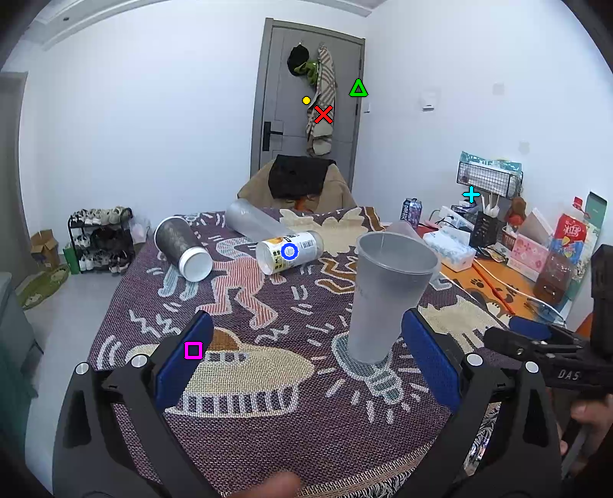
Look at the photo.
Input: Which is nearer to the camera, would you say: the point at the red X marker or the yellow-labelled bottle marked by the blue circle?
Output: The yellow-labelled bottle marked by the blue circle.
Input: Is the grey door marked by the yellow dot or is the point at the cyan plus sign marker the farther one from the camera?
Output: The grey door marked by the yellow dot.
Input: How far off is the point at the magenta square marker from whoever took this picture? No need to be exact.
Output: Approximately 0.08 m.
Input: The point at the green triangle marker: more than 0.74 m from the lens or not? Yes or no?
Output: Yes.
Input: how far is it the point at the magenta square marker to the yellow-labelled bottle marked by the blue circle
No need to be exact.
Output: Approximately 0.35 m.
